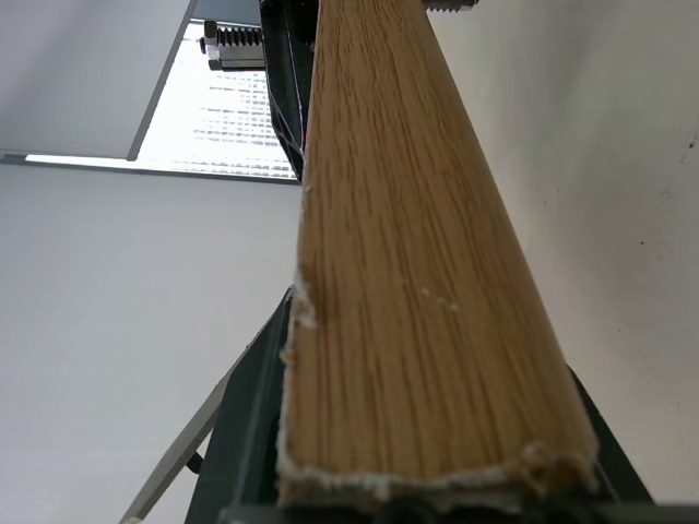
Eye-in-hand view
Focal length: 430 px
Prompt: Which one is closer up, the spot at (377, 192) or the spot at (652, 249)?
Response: the spot at (377, 192)

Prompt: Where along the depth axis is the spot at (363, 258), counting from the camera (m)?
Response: 0.063 m

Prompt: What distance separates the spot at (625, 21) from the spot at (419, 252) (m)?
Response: 0.140 m

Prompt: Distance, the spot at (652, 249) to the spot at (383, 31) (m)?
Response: 0.102 m

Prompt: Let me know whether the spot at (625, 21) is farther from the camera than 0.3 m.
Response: nope

